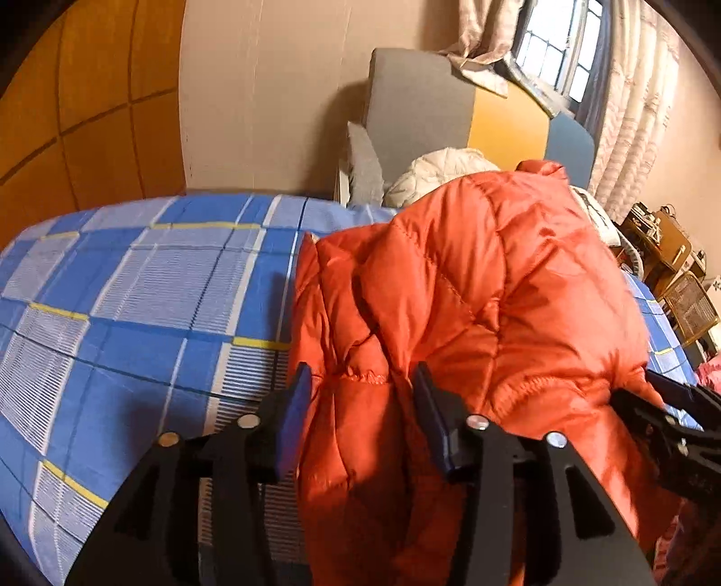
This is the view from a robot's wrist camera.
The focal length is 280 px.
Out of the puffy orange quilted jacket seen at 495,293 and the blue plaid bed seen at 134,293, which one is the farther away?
I'd go with the blue plaid bed.
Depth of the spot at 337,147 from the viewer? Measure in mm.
I'd estimate 1158 millimetres.
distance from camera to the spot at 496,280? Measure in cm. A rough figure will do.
11 centimetres.
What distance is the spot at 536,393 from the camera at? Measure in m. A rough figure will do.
The camera is 0.08 metres from the spot at 536,393.
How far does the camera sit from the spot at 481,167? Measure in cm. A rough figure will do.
The depth is 76 centimetres.
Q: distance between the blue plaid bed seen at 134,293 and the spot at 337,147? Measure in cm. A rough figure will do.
It comes to 121 centimetres.
